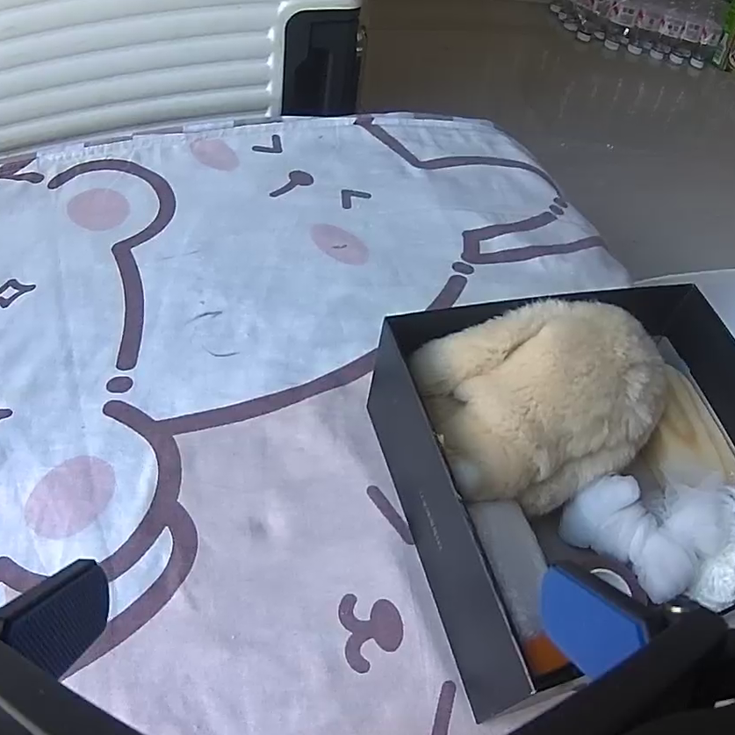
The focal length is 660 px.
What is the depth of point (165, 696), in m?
0.258
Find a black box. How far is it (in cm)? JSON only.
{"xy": [679, 313], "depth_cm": 35.1}
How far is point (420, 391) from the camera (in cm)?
29.7
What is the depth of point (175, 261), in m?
0.411
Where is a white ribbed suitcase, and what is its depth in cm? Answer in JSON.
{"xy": [30, 32], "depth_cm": 38.8}
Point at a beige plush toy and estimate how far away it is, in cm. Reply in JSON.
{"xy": [547, 396], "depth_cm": 27.2}
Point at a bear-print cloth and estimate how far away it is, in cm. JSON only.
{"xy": [113, 353], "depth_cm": 36.3}
